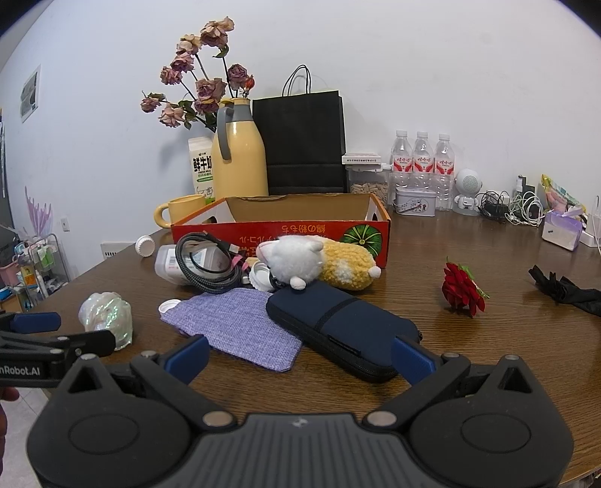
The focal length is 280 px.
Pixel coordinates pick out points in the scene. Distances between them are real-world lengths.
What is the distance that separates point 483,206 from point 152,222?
1.217 m

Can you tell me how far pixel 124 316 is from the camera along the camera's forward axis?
9.52 inches

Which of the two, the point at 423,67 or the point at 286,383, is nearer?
the point at 286,383

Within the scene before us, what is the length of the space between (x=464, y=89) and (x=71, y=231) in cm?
198.5

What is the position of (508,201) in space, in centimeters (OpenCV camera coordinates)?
(59.5, -20.1, 62.0)

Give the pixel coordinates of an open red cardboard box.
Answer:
[281, 229]

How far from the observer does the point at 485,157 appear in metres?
0.656

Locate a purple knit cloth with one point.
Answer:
(236,326)

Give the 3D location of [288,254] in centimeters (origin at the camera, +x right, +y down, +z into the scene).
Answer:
(-1.1, -1.5, 25.6)

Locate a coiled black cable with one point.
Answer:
(204, 265)

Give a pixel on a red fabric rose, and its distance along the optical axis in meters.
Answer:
(460, 291), 0.255 meters

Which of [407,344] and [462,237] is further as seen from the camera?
[462,237]

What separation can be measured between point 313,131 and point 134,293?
57.2 centimetres

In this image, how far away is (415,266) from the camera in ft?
1.276

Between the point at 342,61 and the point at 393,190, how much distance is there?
423 millimetres

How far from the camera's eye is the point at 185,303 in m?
0.283

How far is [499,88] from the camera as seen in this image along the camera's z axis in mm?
541

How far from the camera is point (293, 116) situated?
66.3 centimetres

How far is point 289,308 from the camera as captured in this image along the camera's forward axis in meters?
0.249

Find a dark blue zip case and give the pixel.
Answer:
[337, 326]

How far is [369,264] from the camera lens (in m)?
0.300

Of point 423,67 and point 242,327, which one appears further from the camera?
point 423,67
